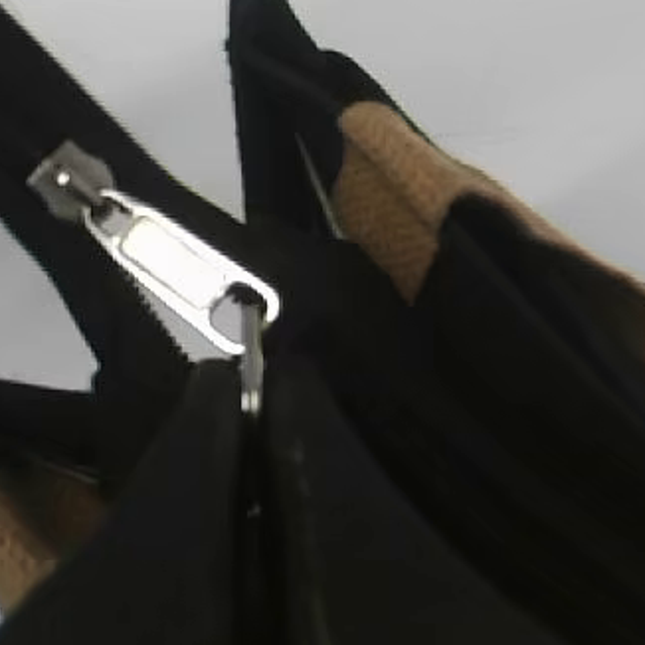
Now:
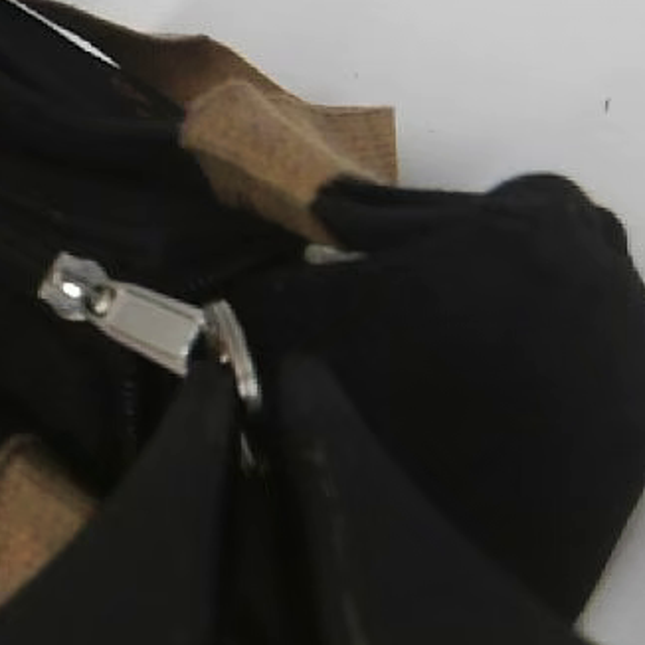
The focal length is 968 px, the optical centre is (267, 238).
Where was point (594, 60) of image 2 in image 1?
out of view
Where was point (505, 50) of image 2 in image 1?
out of view
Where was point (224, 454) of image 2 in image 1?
on the gripper
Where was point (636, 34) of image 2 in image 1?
out of view
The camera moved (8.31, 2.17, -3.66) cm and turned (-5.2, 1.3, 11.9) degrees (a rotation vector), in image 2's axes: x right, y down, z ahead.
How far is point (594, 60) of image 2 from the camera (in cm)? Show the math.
Match in image 1: out of view, so can't triangulate
Estimated depth ≈ 31.8 cm
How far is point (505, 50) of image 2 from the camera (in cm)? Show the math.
Match in image 1: out of view, so can't triangulate
Estimated depth ≈ 32.9 cm
